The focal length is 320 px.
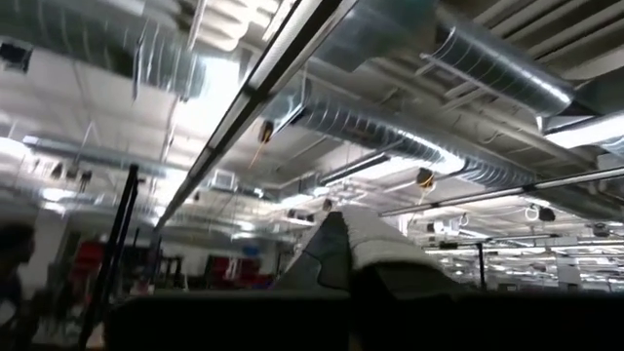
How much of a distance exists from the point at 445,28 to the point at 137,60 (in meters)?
2.076

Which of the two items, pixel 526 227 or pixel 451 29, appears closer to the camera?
pixel 451 29

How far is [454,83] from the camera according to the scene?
282.0cm

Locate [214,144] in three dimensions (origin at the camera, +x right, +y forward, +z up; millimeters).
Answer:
(-882, 2891, 260)

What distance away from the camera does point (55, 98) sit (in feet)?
12.048

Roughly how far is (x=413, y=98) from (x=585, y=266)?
437.9 cm

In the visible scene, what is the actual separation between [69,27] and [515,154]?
4580mm

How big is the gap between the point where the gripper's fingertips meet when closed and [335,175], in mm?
4780

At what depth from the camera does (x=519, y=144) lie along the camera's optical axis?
12.135 feet

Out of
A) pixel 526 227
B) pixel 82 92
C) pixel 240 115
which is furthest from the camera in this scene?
pixel 526 227

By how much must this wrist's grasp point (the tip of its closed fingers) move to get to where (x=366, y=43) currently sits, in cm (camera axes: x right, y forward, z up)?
(31.6, 174.3, 78.5)

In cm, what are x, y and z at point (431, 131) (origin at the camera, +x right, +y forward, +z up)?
(131.3, 341.7, 45.7)

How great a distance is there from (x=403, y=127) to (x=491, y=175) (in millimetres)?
1434

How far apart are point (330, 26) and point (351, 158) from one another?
3251 millimetres

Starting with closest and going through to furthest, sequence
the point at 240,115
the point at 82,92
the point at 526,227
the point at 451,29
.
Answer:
the point at 451,29 < the point at 240,115 < the point at 82,92 < the point at 526,227

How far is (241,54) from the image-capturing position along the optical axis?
7.991 feet

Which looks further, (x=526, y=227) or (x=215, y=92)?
(x=526, y=227)

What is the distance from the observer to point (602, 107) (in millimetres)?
2287

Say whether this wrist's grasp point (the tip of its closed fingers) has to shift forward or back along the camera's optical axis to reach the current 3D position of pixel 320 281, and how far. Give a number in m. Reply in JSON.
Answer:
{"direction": "back", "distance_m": 0.049}

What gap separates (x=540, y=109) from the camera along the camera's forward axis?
2.341m

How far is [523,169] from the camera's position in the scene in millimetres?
3893

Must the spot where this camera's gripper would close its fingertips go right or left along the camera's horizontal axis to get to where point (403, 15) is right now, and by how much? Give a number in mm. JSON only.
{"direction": "right", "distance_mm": 472}

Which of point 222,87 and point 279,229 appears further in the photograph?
point 279,229

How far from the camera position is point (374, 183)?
531.9 cm

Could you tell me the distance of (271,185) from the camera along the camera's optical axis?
5979mm

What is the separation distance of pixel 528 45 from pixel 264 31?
196.4 centimetres

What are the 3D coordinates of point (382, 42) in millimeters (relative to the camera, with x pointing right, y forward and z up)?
(419, 1830, 763)
